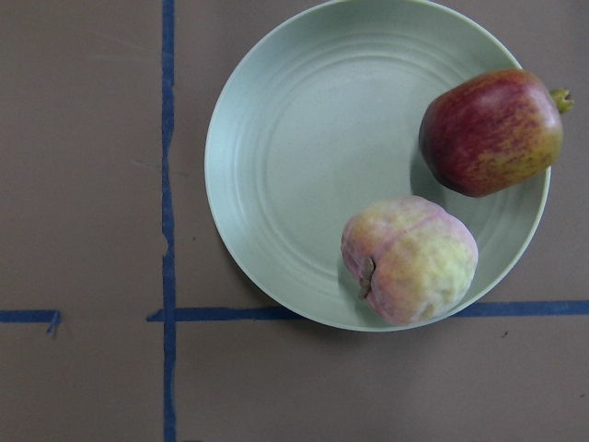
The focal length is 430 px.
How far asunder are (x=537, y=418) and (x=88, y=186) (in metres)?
0.375

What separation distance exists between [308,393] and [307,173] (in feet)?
0.531

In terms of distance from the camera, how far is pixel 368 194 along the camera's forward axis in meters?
0.310

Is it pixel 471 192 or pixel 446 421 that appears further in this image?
pixel 446 421

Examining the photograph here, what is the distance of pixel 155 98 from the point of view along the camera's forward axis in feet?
1.107

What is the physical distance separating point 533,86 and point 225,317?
0.827 ft

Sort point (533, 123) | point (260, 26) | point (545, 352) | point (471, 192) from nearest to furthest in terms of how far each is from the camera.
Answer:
point (533, 123)
point (471, 192)
point (545, 352)
point (260, 26)

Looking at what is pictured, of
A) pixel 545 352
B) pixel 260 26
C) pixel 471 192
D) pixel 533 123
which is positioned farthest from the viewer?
pixel 260 26

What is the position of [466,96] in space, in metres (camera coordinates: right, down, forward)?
(0.097, -0.070, 0.242)

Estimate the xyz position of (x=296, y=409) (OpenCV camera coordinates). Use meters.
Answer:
(0.001, 0.139, 0.313)

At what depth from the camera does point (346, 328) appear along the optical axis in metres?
0.280

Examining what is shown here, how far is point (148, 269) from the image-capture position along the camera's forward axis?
331 millimetres

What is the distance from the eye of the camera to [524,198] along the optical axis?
280 millimetres

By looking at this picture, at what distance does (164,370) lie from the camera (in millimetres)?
325

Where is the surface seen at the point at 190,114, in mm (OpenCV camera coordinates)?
(-83, -82, 333)

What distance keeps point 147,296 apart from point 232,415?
0.364ft

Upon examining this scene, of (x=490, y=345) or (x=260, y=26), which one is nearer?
(x=490, y=345)

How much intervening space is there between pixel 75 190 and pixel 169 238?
0.289 ft

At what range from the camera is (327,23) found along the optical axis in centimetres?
30.4

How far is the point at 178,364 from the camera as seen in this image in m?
0.324

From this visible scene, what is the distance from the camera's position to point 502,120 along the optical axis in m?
0.232

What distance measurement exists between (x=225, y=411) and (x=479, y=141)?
0.841 ft

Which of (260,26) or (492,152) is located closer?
(492,152)
